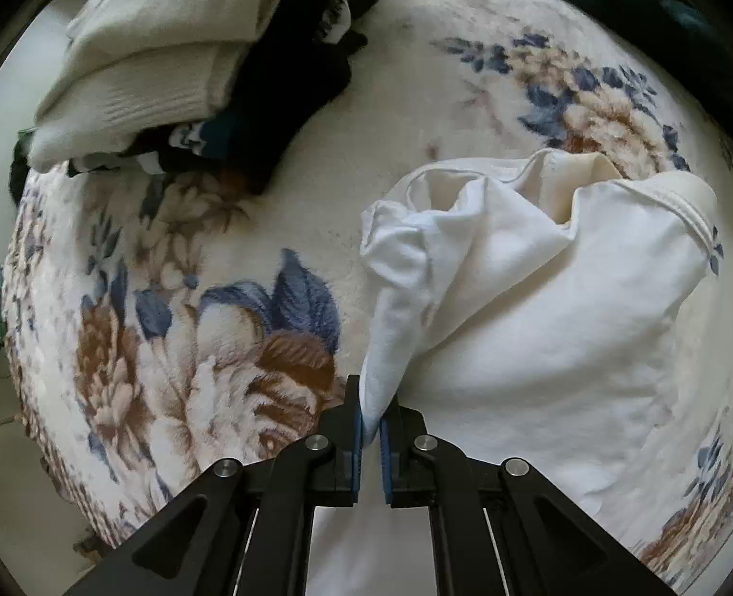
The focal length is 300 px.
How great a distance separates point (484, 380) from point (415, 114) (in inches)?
6.11

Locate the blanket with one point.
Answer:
[181,319]

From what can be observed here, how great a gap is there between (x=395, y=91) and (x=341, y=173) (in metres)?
0.069

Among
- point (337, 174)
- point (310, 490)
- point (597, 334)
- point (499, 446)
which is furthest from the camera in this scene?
point (337, 174)

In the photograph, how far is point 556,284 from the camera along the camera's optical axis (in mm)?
114

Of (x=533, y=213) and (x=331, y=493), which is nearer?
(x=331, y=493)

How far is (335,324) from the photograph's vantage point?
6.48 inches

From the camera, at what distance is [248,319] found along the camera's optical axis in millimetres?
173

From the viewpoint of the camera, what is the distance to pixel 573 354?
0.105 metres

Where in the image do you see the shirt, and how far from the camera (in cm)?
(554,319), 11.2 cm

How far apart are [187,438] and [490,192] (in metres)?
0.261

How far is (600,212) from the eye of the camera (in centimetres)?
10.5

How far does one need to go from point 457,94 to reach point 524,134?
0.162ft

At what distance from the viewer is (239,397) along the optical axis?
175mm

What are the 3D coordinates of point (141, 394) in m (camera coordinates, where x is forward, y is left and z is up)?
(0.190, 0.194, -0.080)

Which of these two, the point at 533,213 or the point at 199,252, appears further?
the point at 199,252

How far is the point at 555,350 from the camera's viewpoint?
109mm

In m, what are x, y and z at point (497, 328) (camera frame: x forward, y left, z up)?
(0.123, -0.059, -0.013)

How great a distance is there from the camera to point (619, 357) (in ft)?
0.305
